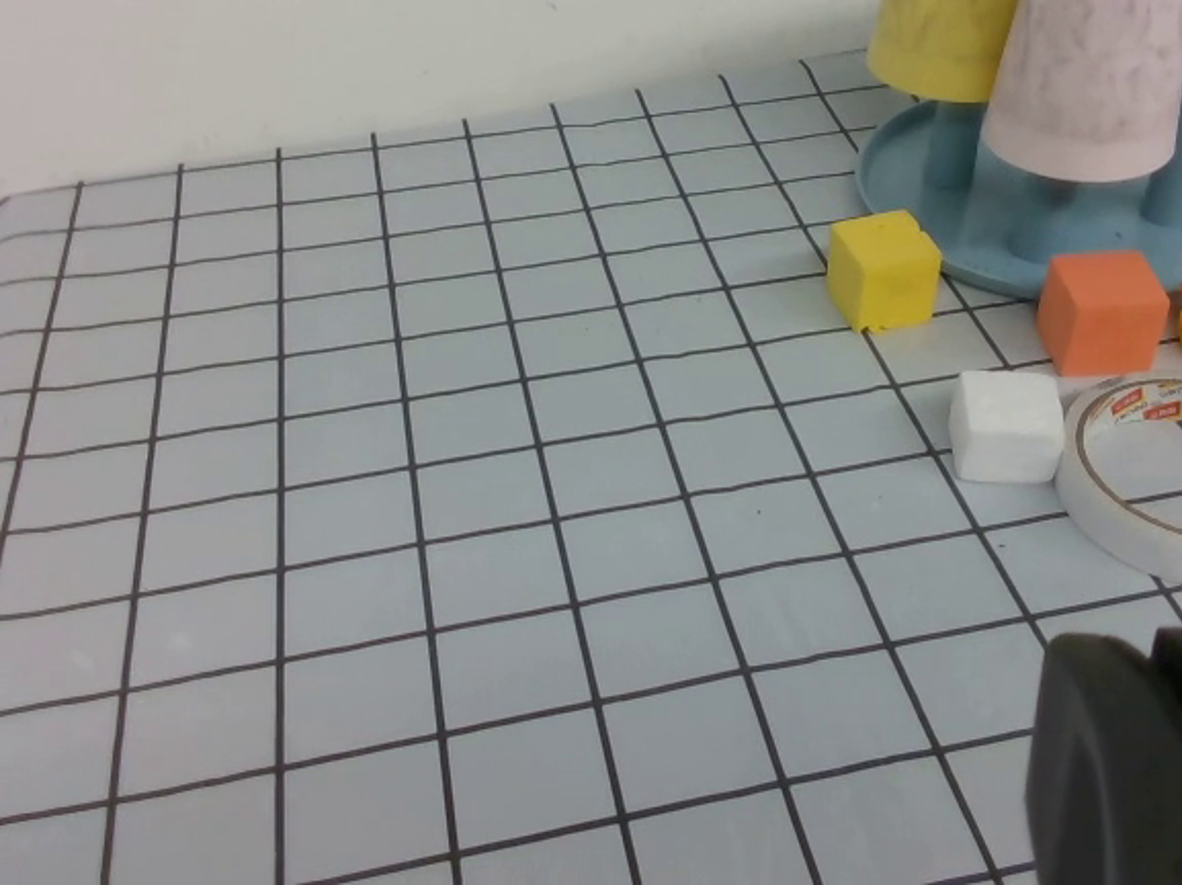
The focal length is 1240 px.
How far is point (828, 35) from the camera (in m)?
0.71
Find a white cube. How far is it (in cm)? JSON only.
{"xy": [1008, 418], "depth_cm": 43.9}
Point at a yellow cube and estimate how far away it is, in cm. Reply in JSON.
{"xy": [885, 261], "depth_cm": 49.8}
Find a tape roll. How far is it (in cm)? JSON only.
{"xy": [1180, 556], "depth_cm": 41.1}
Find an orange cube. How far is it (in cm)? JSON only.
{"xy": [1103, 310], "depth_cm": 47.5}
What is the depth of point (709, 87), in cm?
68.7
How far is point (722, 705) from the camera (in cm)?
38.4
